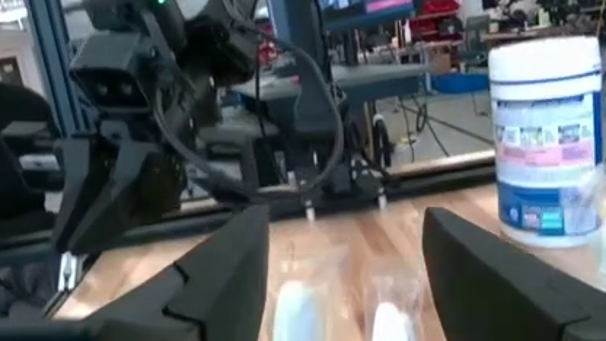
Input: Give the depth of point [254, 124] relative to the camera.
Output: 120.4 cm
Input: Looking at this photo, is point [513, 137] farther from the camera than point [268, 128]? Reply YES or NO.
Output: NO
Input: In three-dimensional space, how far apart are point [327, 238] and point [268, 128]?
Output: 55.5 cm
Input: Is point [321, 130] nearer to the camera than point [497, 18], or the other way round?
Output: Point [321, 130]
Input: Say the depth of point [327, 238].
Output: 62.5 cm
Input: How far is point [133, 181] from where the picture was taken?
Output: 30.3 cm
